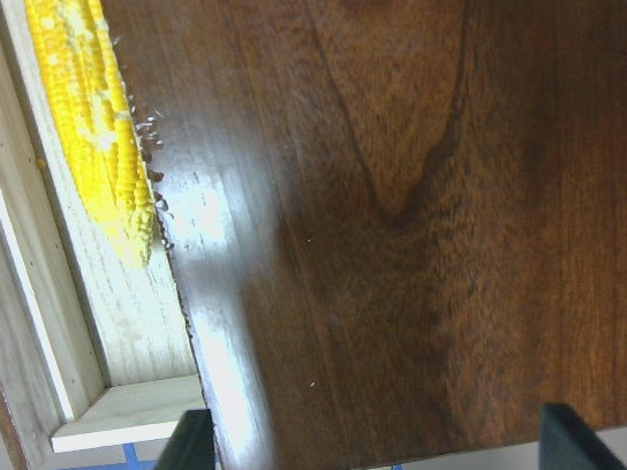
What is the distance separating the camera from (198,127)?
0.717ft

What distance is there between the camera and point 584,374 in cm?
24.2

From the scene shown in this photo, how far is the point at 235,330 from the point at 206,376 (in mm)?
27

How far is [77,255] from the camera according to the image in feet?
1.080

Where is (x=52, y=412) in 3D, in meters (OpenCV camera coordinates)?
(-0.145, 0.099, 0.304)

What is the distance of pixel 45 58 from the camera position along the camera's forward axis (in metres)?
0.255

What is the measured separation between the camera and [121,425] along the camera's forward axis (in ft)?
0.981

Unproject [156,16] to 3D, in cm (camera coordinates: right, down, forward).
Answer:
(-6.1, -8.5, 20.8)

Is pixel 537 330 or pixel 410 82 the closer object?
pixel 410 82

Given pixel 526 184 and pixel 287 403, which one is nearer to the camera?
pixel 526 184

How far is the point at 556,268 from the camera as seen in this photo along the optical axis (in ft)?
0.757

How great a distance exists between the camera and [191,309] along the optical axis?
0.239 meters

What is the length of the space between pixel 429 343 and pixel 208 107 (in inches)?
5.51

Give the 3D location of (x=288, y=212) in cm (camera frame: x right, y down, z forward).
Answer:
(-1.0, -1.0, 22.7)

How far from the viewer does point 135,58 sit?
21.2cm

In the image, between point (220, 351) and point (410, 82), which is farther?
point (220, 351)

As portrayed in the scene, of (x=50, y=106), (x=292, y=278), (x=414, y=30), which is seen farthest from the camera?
(x=50, y=106)

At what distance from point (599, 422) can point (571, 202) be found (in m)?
0.107

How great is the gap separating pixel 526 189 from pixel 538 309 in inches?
2.15

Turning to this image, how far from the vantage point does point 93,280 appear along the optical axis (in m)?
0.332

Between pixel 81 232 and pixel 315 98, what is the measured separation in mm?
187

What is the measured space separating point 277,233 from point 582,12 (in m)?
0.152

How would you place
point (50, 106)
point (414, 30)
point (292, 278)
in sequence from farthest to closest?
point (50, 106), point (292, 278), point (414, 30)
